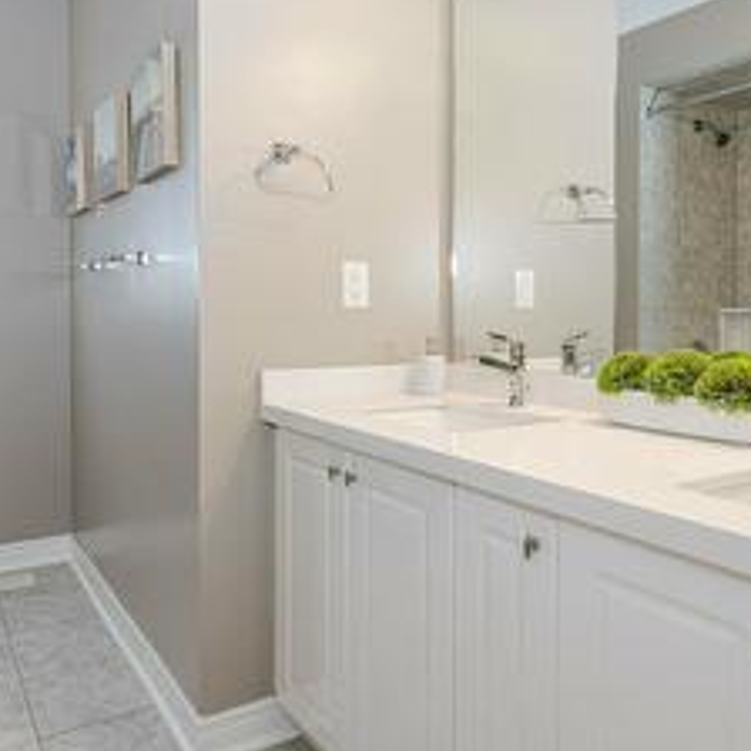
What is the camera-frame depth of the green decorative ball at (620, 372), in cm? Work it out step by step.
Edge pixels: (597, 372), (646, 371)
Real size across the view ≈ 10.7 cm
Size in pixels = √((646 − 597)² + (372 − 371)²) = 49 px
Focal length ≈ 710 px
Distance = focal length × real size / size in pixels = 710 × 10.7 / 49 = 155.0 cm
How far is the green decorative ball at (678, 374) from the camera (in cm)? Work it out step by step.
Edge pixels: (645, 369), (707, 369)
Real size across the view ≈ 12.3 cm
Size in pixels = 707 − 645 = 62 px
Distance = focal length × real size / size in pixels = 710 × 12.3 / 62 = 140.9 cm
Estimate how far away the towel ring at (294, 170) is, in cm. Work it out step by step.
Edge pixels: (253, 172), (334, 182)
Real size across the view ≈ 20.8 cm
Size in pixels = √((334 − 253)² + (182 − 172)²) = 82 px
Distance = focal length × real size / size in pixels = 710 × 20.8 / 82 = 180.1 cm
